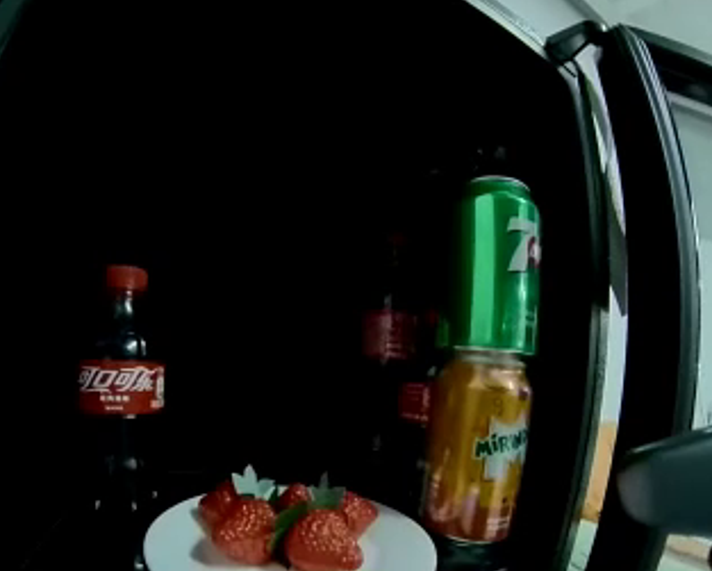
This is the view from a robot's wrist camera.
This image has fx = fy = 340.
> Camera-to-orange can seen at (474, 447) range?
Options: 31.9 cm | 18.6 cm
18.6 cm
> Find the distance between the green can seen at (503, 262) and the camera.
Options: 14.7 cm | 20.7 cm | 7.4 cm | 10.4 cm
20.7 cm
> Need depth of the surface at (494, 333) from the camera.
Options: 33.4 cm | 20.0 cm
20.0 cm
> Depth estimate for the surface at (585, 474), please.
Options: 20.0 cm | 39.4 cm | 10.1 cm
20.0 cm
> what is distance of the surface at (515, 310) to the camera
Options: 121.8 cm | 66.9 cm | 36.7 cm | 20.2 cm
20.2 cm
